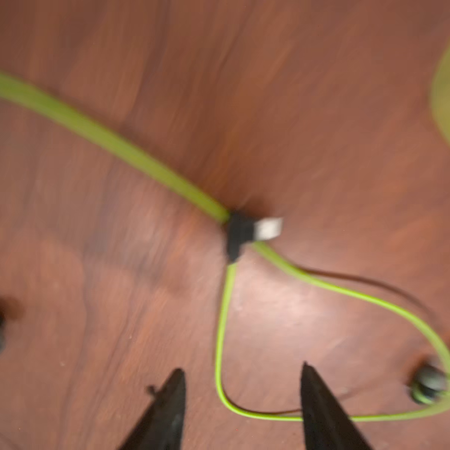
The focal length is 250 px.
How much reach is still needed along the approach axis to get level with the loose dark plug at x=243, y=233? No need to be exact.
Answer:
About 2 centimeters along the axis.
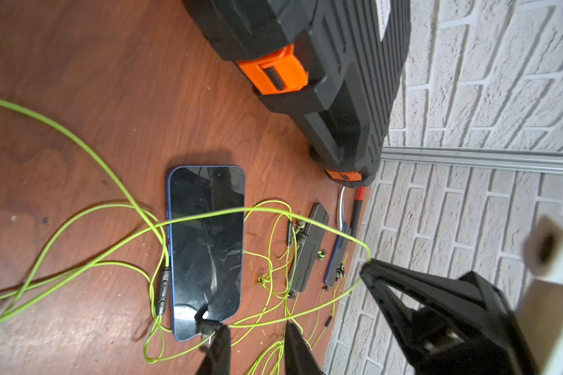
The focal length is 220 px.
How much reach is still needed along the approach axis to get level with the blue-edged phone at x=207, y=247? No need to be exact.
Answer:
About 10 centimeters along the axis.
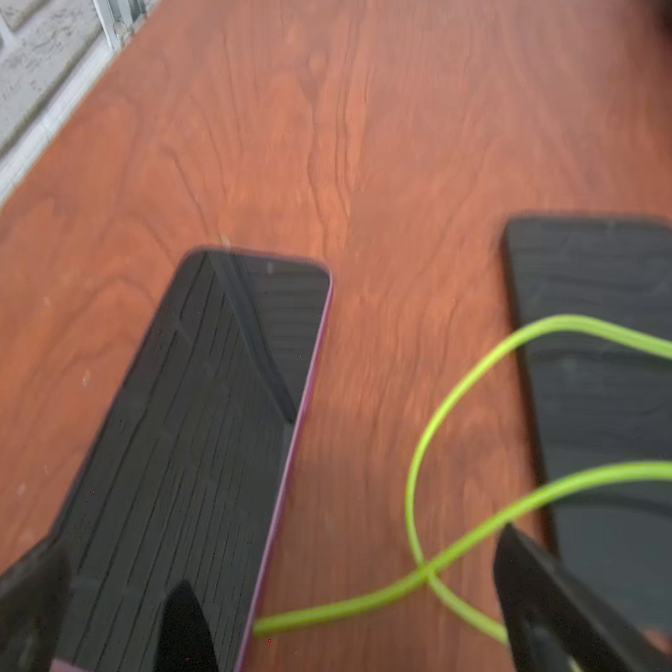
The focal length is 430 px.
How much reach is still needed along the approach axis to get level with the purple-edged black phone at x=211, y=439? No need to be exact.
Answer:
About 6 centimeters along the axis.
